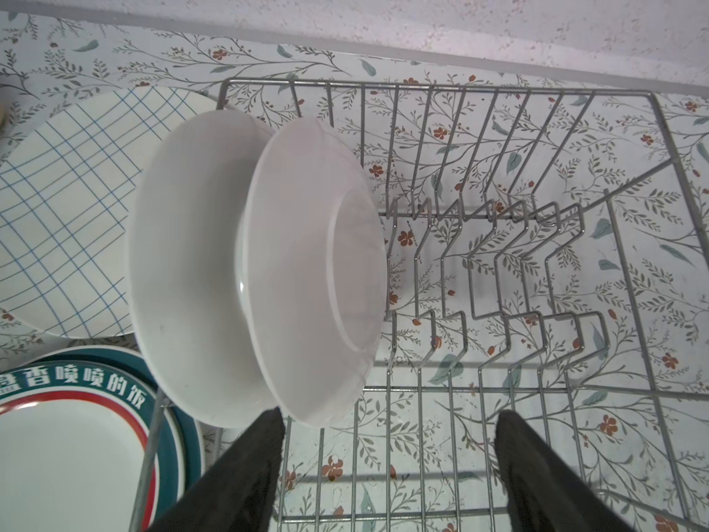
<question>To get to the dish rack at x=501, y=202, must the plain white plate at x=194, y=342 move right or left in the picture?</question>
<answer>Right</answer>
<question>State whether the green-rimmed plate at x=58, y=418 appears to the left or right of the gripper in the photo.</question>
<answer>Left</answer>
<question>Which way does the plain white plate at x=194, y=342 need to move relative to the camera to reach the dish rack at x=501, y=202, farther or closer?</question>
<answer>Farther</answer>
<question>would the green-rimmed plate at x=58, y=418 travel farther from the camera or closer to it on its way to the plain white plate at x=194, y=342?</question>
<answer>Closer</answer>
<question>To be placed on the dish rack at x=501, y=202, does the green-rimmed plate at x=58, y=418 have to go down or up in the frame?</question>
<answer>Up</answer>
